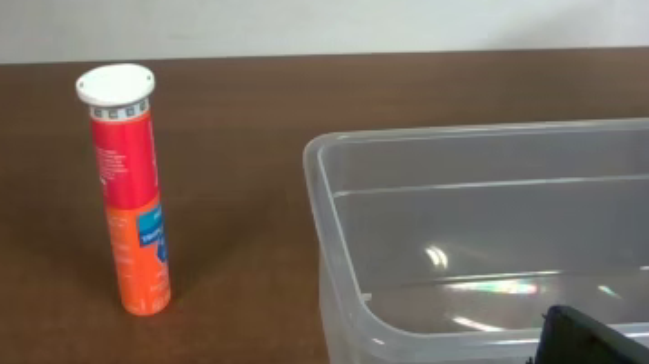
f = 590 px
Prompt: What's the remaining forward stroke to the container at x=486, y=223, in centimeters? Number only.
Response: 20

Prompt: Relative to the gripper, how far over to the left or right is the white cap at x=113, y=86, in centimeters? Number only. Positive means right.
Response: -6

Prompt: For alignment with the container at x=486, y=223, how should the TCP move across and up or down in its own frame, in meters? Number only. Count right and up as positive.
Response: [0.13, -0.11]

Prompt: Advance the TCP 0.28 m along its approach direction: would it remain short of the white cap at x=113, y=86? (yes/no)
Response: No.

